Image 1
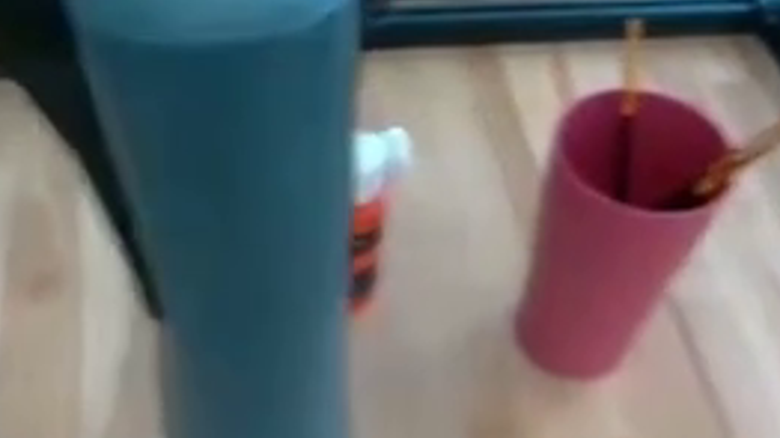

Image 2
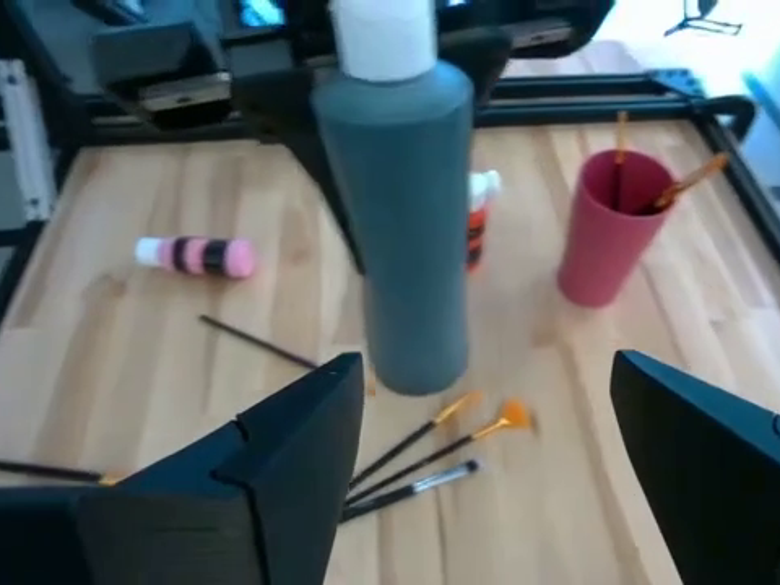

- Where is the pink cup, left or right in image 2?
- right
